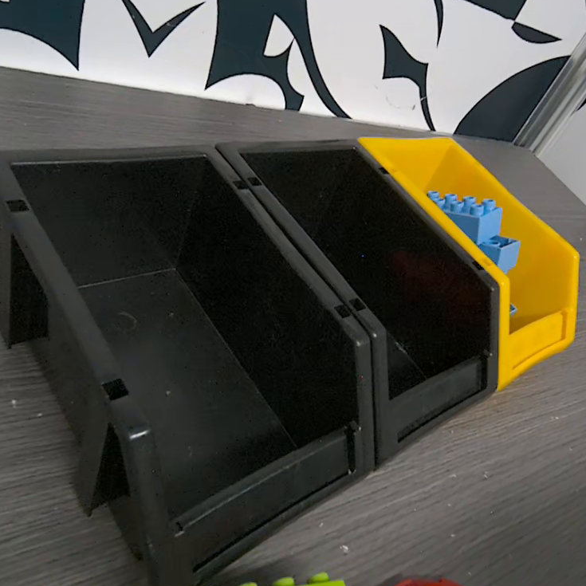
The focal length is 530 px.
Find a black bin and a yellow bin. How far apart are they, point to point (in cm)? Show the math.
Black bin: at (206, 357), depth ≈ 30.5 cm
Yellow bin: at (429, 164), depth ≈ 44.4 cm
Offset across the image ≈ 22.1 cm
Depth offset = 44.4 - 30.5 = 13.9 cm
Total distance = √(offset across the image² + depth offset²) = √(22.1² + 13.9²) = 26.1 cm
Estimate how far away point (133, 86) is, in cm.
46.4
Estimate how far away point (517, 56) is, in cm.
71.0
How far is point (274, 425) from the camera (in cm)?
29.3
